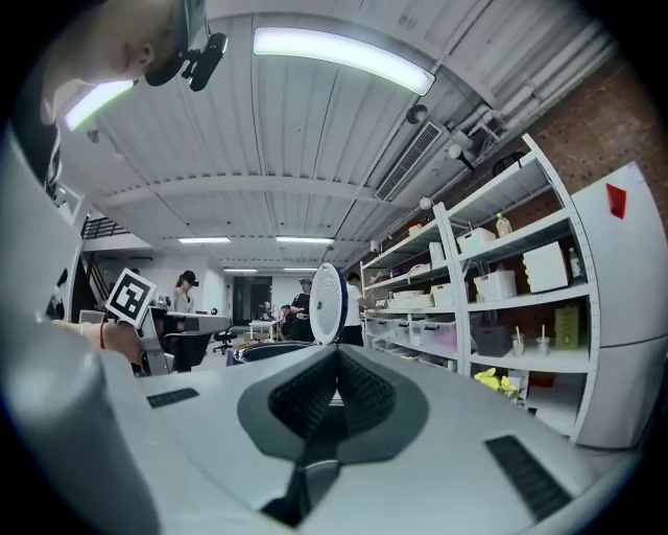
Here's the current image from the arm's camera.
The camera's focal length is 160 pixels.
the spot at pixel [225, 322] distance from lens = 0.21m
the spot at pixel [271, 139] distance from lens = 1.40m
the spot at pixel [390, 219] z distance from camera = 3.24m
